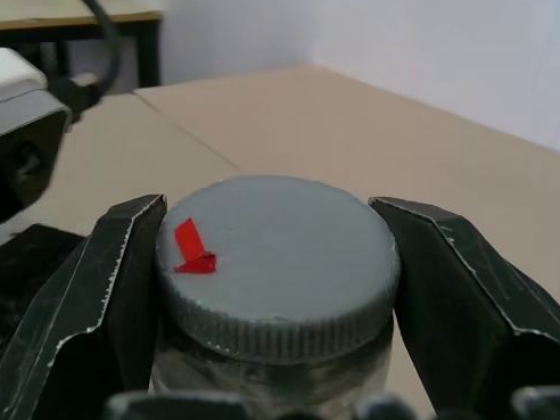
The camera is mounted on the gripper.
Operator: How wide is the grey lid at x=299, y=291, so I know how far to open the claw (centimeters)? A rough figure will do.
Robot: 4
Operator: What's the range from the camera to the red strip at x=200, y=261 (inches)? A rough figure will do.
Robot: 3
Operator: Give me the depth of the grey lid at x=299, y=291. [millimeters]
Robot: 73
